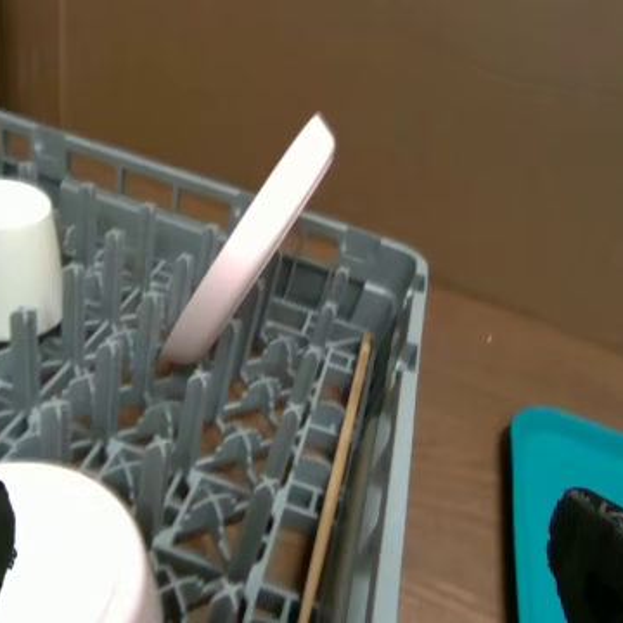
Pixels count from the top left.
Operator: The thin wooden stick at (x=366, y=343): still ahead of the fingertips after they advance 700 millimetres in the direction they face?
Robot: no
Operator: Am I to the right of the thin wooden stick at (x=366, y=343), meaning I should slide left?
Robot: no
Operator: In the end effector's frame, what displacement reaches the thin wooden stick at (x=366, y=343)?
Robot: right by 67 millimetres, down by 158 millimetres, forward by 341 millimetres
